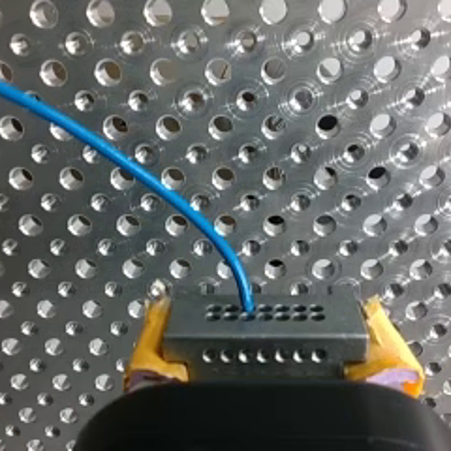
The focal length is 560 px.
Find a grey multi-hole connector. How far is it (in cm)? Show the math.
Location: (294, 341)
Edges: (164, 336), (367, 338)
Span in pixels = √((367 - 164)² + (338 - 336)²) = 203 px
Actual span ≈ 4.1 cm
Depth = focal length × actual span / span in pixels = 560 × 4.1 / 203 = 11.3 cm
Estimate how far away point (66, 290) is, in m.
0.249
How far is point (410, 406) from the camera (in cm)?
8.1
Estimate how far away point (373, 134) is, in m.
0.211
